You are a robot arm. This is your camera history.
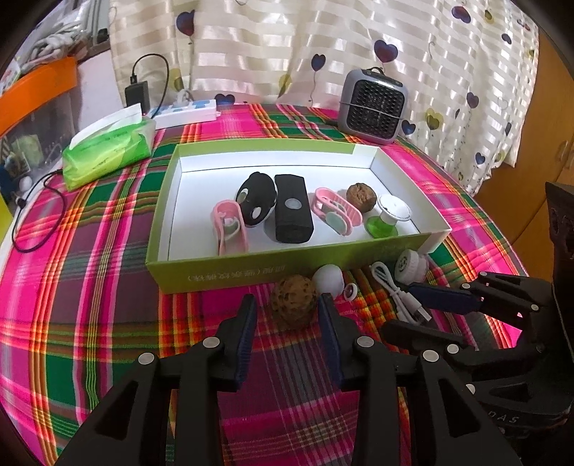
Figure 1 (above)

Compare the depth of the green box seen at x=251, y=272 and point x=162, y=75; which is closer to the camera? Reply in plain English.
I'd say the green box seen at x=251, y=272.
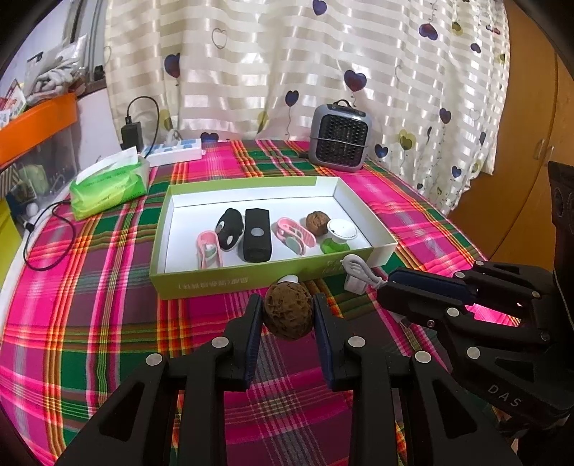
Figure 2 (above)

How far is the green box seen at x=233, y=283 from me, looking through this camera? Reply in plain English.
179 millimetres, roughly.
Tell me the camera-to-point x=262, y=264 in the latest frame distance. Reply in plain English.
The camera is 173 millimetres from point x=262, y=264 in the latest frame.
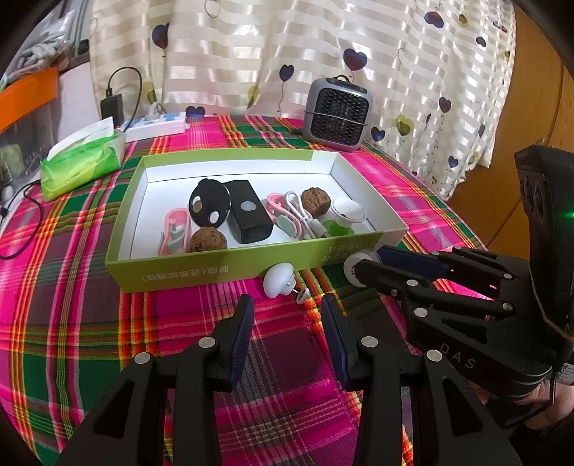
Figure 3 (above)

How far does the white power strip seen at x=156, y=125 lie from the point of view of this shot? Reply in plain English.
Looks like 304 millimetres.
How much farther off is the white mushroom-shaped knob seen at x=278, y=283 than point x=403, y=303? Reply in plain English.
It's 25 millimetres deeper.
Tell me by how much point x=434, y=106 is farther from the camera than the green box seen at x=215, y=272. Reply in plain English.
The gap is 390 millimetres.
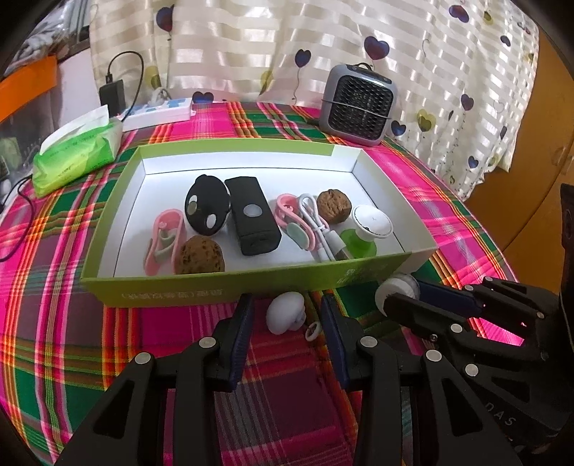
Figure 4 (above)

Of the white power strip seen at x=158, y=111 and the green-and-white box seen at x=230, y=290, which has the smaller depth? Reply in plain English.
It looks like the green-and-white box is nearer.
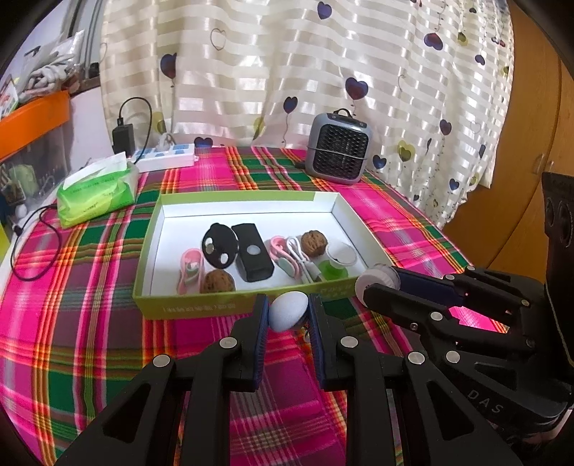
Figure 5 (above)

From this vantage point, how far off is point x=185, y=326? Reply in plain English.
The depth is 160 millimetres.
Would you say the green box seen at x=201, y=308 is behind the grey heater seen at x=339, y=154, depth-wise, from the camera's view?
no
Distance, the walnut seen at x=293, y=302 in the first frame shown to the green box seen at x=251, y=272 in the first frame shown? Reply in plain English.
approx 32 millimetres
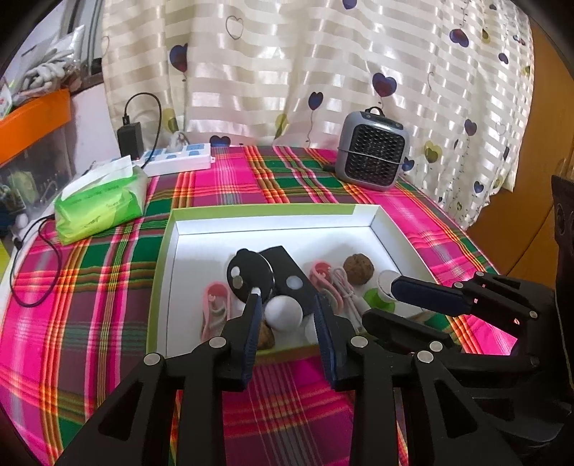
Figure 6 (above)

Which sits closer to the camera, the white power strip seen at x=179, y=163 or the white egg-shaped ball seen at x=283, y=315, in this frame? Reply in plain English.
It looks like the white egg-shaped ball is nearer.
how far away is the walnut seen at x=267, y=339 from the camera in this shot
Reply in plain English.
132 millimetres from the camera.
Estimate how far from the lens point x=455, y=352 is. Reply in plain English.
70 millimetres from the camera.
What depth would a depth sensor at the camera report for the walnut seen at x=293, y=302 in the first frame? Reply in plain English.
Depth: 117 millimetres.
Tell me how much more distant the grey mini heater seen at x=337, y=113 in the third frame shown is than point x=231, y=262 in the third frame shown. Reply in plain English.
Roughly 202 millimetres farther from the camera.
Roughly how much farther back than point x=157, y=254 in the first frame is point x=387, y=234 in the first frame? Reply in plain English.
The gap is 65 millimetres.
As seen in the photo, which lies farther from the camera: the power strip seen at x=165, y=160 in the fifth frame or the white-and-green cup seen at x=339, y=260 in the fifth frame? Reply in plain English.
Farther: the power strip
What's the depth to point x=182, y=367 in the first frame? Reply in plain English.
Around 66 millimetres.
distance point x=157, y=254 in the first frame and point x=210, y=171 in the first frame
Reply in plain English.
That's roughly 132 millimetres.
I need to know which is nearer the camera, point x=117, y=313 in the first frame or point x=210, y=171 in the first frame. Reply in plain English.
The closer one is point x=117, y=313 in the first frame.
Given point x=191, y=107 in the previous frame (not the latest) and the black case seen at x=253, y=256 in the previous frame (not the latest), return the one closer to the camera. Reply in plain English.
The black case seen at x=253, y=256 in the previous frame (not the latest), by the look of it.
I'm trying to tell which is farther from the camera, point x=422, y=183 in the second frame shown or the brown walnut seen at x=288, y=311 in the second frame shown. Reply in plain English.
Point x=422, y=183 in the second frame shown lies farther out.
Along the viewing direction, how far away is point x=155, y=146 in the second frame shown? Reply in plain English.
About 395 millimetres.
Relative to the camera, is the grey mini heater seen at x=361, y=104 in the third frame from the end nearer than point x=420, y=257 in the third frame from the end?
no
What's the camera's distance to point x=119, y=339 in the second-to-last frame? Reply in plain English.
Somewhere near 133 millimetres.
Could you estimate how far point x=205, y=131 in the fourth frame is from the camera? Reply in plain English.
Somewhere near 279 millimetres.
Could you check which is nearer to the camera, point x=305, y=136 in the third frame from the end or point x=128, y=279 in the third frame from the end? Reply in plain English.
That's point x=128, y=279 in the third frame from the end.
